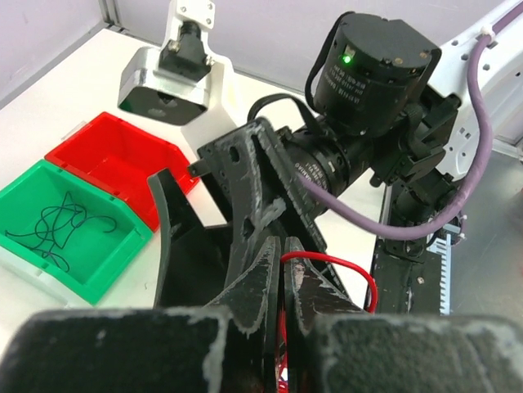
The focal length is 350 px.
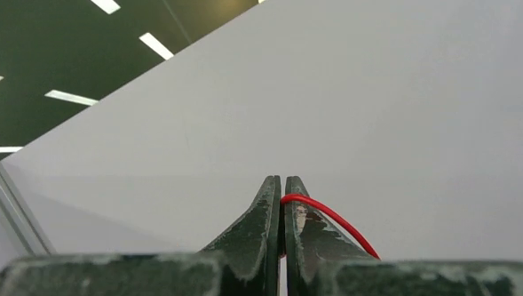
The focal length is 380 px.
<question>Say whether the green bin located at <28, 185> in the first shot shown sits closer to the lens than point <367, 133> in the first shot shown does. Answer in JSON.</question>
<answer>{"result": false}</answer>
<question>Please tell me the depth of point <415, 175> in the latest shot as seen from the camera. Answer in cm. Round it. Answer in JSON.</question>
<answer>{"result_cm": 63}</answer>
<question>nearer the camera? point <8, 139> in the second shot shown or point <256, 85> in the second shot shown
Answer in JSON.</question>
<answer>{"result": "point <256, 85> in the second shot shown"}</answer>
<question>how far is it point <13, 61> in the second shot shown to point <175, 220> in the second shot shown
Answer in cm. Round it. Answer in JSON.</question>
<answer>{"result_cm": 212}</answer>
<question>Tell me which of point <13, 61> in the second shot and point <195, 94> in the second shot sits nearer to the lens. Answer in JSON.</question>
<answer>{"result": "point <195, 94> in the second shot"}</answer>
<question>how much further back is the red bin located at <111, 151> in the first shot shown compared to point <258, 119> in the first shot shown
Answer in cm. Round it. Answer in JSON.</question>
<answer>{"result_cm": 46}</answer>
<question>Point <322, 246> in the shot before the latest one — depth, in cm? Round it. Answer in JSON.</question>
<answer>{"result_cm": 17}</answer>
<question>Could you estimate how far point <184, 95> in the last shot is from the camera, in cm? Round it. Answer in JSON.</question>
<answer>{"result_cm": 65}</answer>
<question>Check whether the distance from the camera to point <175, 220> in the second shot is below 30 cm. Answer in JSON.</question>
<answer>{"result": false}</answer>
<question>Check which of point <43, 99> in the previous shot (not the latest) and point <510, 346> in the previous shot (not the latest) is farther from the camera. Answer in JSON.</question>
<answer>{"result": "point <43, 99> in the previous shot (not the latest)"}</answer>
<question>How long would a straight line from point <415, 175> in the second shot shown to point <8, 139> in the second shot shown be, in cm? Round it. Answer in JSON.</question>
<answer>{"result_cm": 335}</answer>
